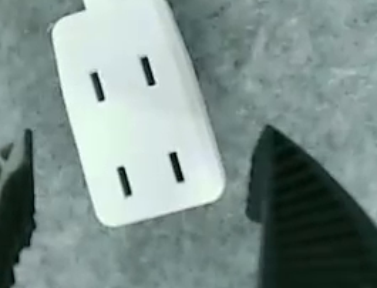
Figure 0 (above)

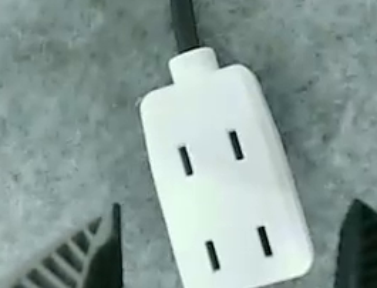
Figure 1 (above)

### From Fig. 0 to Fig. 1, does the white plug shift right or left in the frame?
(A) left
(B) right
B

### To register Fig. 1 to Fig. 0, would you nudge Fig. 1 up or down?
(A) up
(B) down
A

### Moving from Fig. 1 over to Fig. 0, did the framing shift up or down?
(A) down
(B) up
A

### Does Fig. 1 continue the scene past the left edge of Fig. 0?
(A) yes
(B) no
A

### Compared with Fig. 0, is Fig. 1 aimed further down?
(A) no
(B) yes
A

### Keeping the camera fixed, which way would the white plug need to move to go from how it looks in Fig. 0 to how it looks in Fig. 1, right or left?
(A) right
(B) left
A

